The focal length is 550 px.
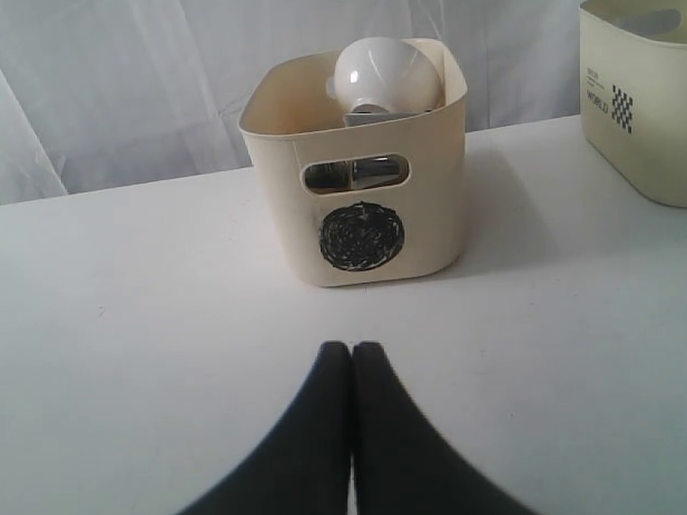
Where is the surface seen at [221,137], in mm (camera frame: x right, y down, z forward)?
(-175, -172, 779)

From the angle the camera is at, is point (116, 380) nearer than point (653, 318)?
No

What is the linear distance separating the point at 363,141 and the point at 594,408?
216mm

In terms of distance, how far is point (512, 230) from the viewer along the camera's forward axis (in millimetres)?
494

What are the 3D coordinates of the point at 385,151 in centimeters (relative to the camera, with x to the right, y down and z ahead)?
(2.9, -7.3, 37.6)

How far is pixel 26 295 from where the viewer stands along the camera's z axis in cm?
54.1

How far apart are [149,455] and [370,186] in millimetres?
232

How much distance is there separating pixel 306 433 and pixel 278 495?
16mm

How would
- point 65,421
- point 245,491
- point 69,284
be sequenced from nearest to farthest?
point 245,491
point 65,421
point 69,284

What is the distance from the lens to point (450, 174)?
1.329 ft

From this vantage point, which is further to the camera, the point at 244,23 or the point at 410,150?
the point at 244,23

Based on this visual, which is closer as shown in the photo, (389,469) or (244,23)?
(389,469)

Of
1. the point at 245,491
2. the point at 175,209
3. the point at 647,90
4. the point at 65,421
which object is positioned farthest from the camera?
the point at 175,209

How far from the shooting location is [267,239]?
55.5cm

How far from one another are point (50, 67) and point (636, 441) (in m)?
0.783

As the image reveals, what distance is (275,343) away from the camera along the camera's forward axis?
1.363ft

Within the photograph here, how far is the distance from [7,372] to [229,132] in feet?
1.444

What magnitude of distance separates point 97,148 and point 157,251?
31.1 centimetres

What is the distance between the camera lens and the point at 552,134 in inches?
26.05

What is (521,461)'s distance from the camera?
0.982ft

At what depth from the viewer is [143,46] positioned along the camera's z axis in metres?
0.715

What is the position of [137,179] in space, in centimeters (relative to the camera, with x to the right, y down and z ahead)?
(-30.7, -11.6, 81.6)

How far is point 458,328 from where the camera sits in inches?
15.59
